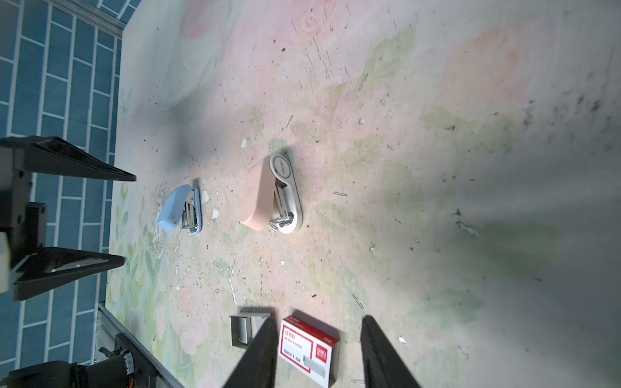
> To open up the sideways distance to the stapler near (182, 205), should the arm shift left or right as seen by the wrist camera?
Right
> Is more or less of the stapler found on the photo's left half than on its right half?
More
